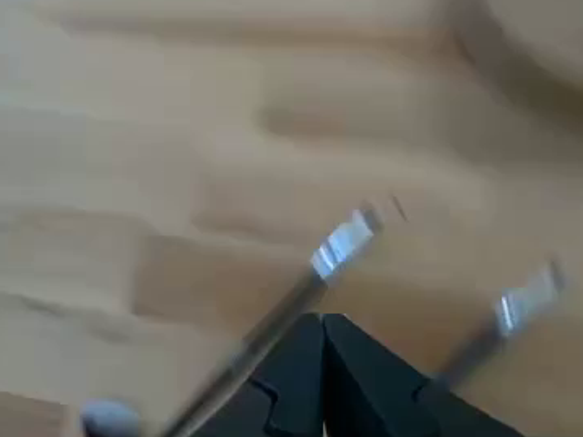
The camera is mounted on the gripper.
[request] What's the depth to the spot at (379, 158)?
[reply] Around 23.7cm.
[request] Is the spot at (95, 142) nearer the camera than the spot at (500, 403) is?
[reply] No.
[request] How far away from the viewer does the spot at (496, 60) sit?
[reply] Around 23.1cm.
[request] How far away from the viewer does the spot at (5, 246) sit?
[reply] Around 24.4cm.
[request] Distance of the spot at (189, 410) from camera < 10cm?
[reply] No.
